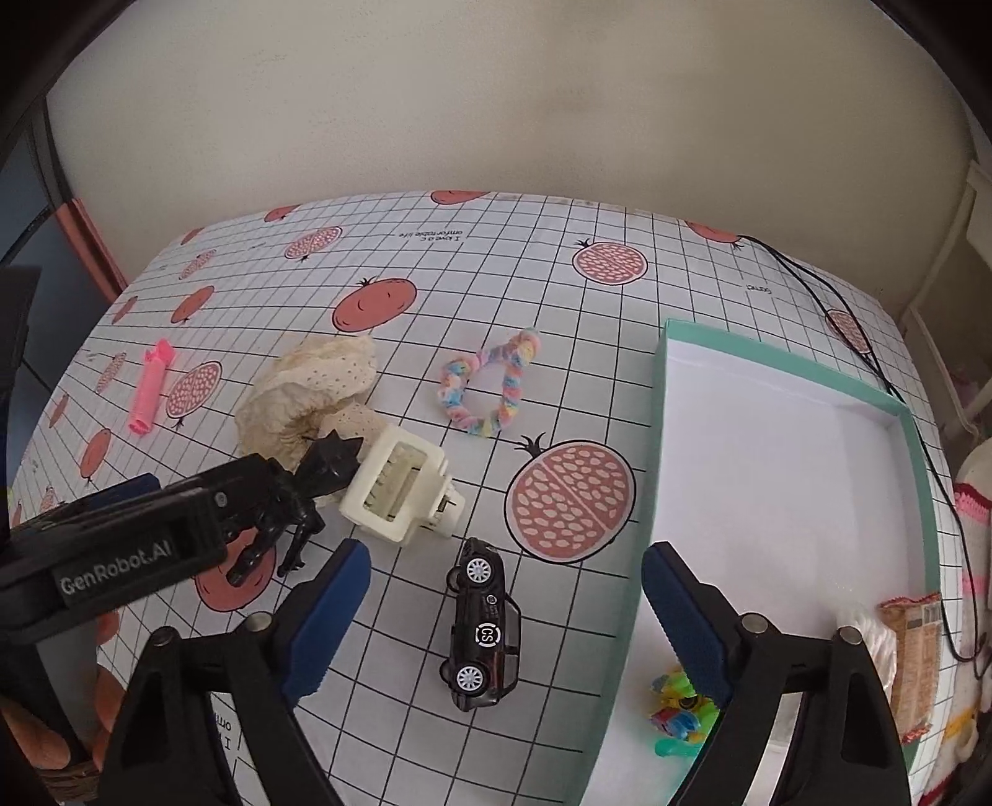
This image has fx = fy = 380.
Compare the depth of the black toy car and the cream plastic block near column 401, row 488. Which is farther?
cream plastic block
Let's figure out how wide the cream plastic block near column 401, row 488 is. Measure in millimeters.
54
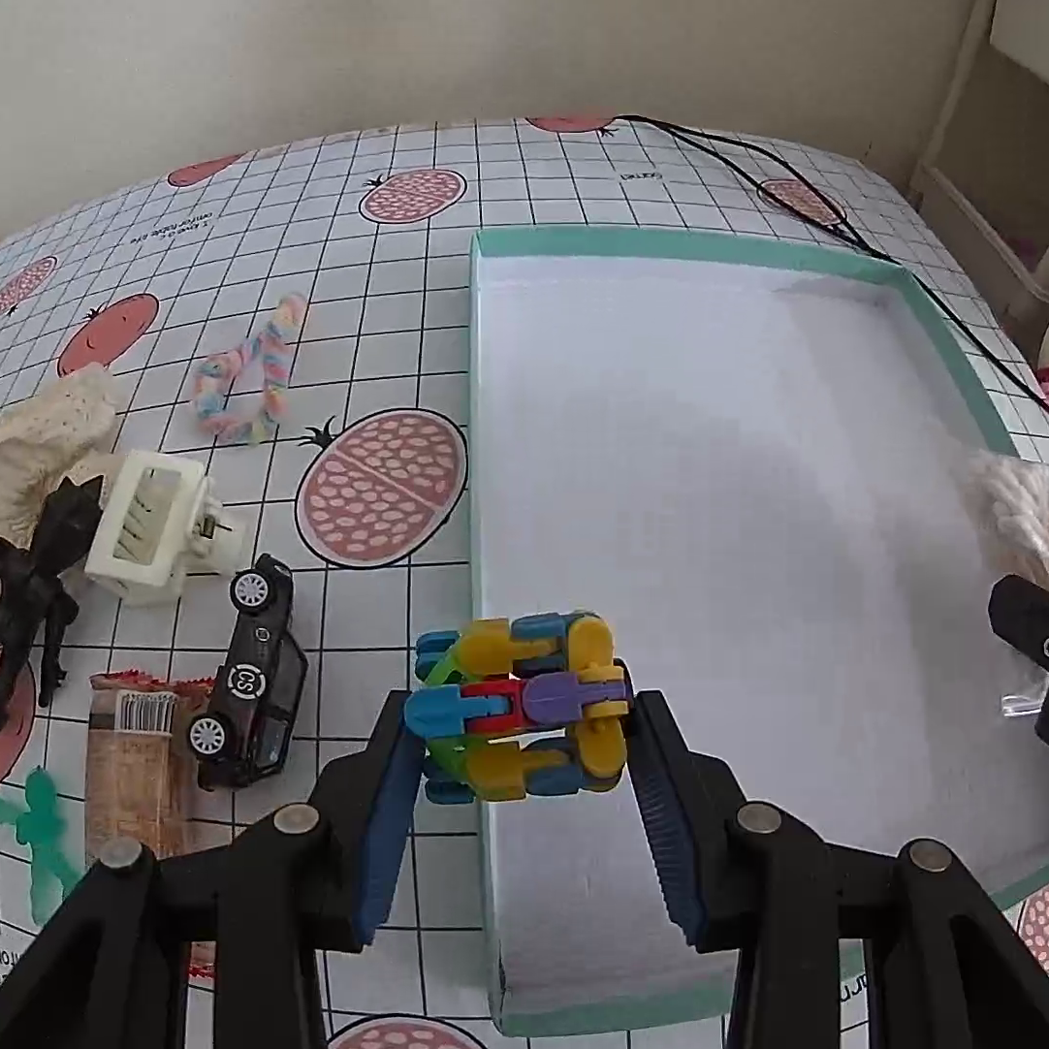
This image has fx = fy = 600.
Compare the depth of the black toy car and the multicoloured block toy. Which is farther?
black toy car
Let's figure out how wide the multicoloured block toy is. Measure in millimeters.
39
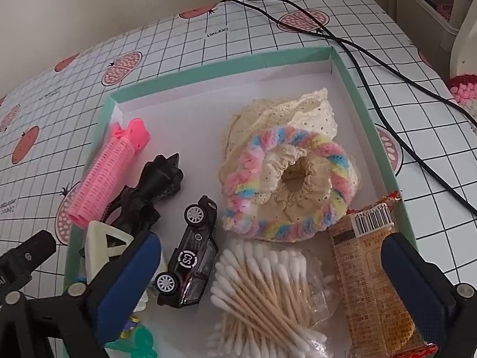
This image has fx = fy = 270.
Let's figure out how wide the rainbow scrunchie is. Measure in millimeters.
60
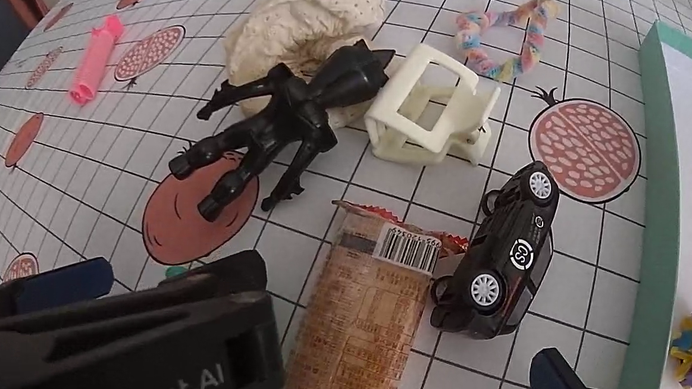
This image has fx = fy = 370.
Let's figure out how wide the black toy car is. Measure in millimeters.
29
